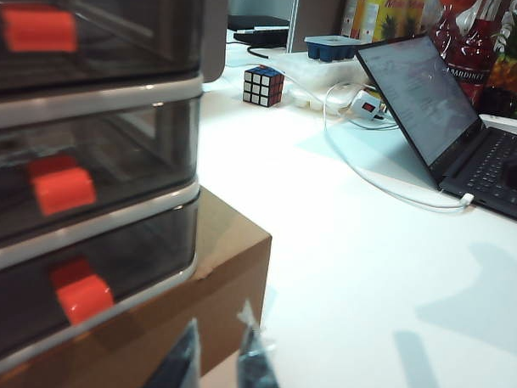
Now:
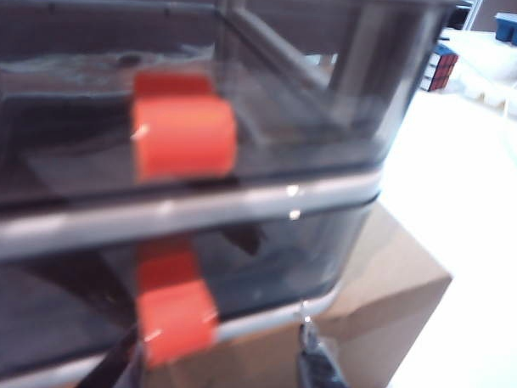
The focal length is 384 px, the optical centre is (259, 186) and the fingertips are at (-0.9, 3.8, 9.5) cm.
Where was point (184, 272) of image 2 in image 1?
[84, 270]
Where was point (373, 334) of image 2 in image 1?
[230, 286]
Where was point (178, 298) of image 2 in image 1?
[86, 282]
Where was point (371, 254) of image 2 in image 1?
[218, 237]
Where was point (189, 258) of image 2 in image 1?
[86, 262]
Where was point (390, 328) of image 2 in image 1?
[240, 280]
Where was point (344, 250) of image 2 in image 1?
[190, 236]
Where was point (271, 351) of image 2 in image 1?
[158, 313]
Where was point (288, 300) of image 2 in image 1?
[162, 277]
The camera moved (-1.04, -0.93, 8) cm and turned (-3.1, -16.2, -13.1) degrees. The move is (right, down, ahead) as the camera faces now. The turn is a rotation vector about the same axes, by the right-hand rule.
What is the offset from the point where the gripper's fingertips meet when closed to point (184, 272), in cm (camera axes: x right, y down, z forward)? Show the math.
Match in image 1: (84, 270)
Lens distortion: small
With the camera's turn undone = (84, 270) rotated by (3.1, 16.2, 13.1) degrees = (192, 216)
Parallax in y = 216 − 272 = -56 px
Pixels from centre = 216 − 186 = 30 px
Depth = (focal length × move down − pixels from centre × move ahead) / parallax = (384 × (-0.93) − 30 × 8) / (-56) = (-357.12 − 240) / (-56) = -597.12 / (-56) = 10.7 cm
Right of the camera = (x − centre x) × depth / focal length = (184 − 259) × 10.7 / 384 = -2.1 cm
Down from the camera = (y − centre y) × depth / focal length = (272 − 186) × 10.7 / 384 = 2.4 cm
From the fingertips = (right, down, depth) − fingertips = (-2.1, 2.4, 10.7) − (-0.9, 3.8, 9.5) = (-1.2, -1.4, 1.2) cm
Between the fingers? no
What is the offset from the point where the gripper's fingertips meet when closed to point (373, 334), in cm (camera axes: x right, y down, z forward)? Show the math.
Match in image 1: (230, 286)
Lens distortion: small
With the camera's turn undone = (230, 286) rotated by (3.1, 16.2, 13.1) degrees = (319, 268)
Parallax in y = 268 − 334 = -66 px
Pixels from centre = 268 − 186 = 82 px
Depth = (focal length × move down − pixels from centre × move ahead) / parallax = (384 × (-0.93) − 82 × 8) / (-66) = (-357.12 − 656) / (-66) = -1013.12 / (-66) = 15.4 cm
Right of the camera = (x − centre x) × depth / focal length = (373 − 259) × 15.4 / 384 = 4.6 cm
Down from the camera = (y − centre y) × depth / focal length = (334 − 186) × 15.4 / 384 = 5.9 cm
From the fingertips = (right, down, depth) − fingertips = (4.6, 5.9, 15.4) − (-0.9, 3.8, 9.5) = (5.5, 2.1, 5.9) cm
Between the fingers? no
